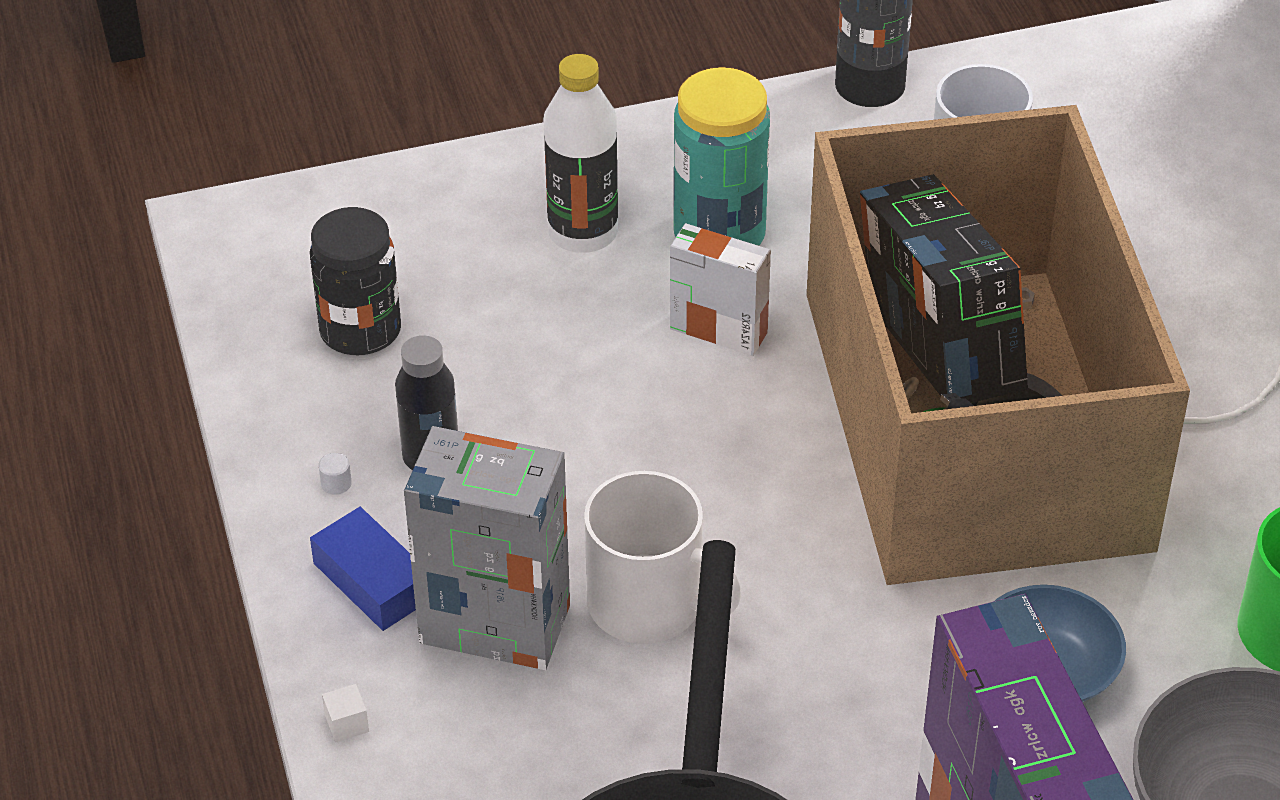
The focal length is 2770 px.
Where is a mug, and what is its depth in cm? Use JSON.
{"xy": [650, 582], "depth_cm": 190.3}
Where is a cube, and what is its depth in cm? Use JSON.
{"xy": [345, 713], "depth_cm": 188.1}
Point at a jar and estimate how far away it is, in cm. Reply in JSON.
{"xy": [722, 154], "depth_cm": 212.8}
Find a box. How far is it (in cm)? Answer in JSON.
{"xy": [945, 289], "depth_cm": 192.2}
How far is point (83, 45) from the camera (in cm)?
385.1
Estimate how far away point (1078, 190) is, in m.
2.076
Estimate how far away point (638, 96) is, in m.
3.770
